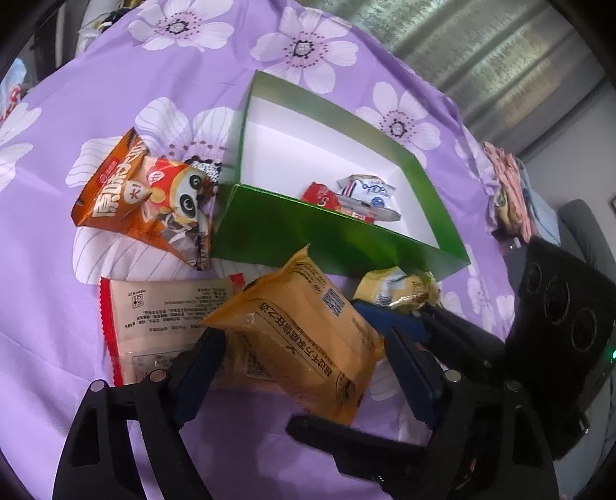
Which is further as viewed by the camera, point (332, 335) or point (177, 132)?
point (177, 132)

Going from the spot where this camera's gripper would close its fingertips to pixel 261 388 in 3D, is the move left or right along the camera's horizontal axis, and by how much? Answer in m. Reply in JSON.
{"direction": "left", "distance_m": 0.023}

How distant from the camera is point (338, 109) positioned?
0.819ft

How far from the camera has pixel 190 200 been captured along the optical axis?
0.119m

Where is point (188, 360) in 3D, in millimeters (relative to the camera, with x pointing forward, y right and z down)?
(77, -45, 37)

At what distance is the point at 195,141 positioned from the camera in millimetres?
193

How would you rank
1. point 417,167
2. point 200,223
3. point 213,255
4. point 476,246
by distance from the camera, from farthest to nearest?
point 476,246, point 417,167, point 213,255, point 200,223

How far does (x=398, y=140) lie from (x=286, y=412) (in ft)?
1.961

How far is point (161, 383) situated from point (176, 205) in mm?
91

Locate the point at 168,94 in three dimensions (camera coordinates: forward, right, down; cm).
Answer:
(18.8, -15.9, -19.6)

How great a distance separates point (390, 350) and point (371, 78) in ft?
1.892

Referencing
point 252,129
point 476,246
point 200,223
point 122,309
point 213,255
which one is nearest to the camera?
point 122,309

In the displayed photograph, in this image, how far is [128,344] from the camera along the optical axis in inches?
3.61

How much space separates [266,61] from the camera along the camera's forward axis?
37.2 centimetres

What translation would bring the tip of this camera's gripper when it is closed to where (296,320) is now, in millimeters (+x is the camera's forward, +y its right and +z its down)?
(-26, -4, -9)

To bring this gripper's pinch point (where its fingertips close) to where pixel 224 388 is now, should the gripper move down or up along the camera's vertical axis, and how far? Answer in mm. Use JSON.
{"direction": "down", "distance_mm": 35}

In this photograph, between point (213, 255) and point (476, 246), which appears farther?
point (476, 246)

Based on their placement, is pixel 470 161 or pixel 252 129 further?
pixel 470 161

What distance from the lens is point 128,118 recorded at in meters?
0.153

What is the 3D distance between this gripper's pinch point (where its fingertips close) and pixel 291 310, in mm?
29

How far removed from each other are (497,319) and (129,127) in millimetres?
826

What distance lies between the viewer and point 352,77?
1.348 feet

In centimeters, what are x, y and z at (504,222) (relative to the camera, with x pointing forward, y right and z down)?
(63.7, 73.3, -14.9)

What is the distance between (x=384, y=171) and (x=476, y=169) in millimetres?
428

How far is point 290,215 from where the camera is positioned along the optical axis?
4.97 inches

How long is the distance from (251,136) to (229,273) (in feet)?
0.569

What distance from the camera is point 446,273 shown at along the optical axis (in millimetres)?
246
